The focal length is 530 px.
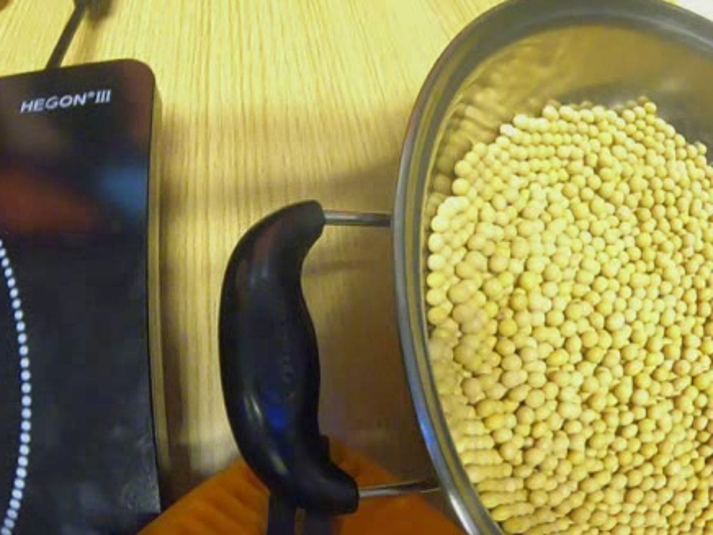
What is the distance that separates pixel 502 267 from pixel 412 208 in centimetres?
7.3

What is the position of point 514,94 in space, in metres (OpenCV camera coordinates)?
(0.066, -0.078, 0.194)

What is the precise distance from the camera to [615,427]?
166 millimetres

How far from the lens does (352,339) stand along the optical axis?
17.2 cm

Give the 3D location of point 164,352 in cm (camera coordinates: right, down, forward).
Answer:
(-6.2, 3.3, 15.9)

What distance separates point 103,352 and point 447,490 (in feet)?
0.294

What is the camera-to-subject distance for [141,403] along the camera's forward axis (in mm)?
116

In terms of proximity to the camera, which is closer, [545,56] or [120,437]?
[120,437]

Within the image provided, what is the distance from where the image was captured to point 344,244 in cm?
18.4

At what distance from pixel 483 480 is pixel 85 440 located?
0.119 metres

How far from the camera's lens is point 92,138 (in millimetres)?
138

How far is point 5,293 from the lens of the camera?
117 millimetres

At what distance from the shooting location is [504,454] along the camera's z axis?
0.518 feet

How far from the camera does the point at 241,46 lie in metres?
0.214

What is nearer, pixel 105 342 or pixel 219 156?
pixel 105 342

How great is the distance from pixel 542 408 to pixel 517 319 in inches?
1.43

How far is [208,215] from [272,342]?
3.51 inches

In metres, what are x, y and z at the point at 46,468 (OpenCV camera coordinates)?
(-0.077, 0.061, 0.106)

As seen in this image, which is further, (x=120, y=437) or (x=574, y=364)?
(x=574, y=364)

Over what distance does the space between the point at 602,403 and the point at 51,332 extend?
0.179 metres

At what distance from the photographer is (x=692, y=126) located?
8.50 inches
